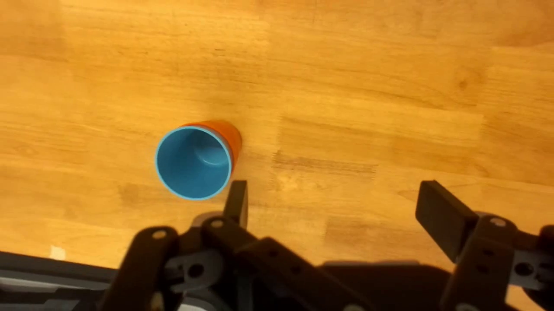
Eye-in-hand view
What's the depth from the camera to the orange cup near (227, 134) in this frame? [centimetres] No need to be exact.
about 36 centimetres
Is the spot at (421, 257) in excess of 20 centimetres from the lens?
yes
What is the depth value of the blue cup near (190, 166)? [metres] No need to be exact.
about 0.38 metres
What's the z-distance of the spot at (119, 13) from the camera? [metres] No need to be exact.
about 0.39 metres
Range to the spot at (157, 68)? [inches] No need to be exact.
about 16 inches
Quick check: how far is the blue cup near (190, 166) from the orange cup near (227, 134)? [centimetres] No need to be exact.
about 7 centimetres
